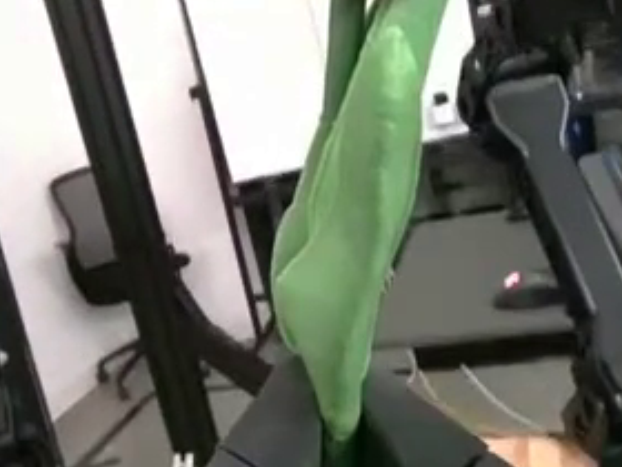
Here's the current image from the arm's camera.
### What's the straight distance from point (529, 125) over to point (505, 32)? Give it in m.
~0.07 m

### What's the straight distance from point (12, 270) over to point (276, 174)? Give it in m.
~1.25 m

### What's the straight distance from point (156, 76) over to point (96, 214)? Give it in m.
~0.73 m

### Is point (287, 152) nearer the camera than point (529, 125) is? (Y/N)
N

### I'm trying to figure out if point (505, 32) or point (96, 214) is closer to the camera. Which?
Point (505, 32)

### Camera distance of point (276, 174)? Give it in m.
~3.34 m

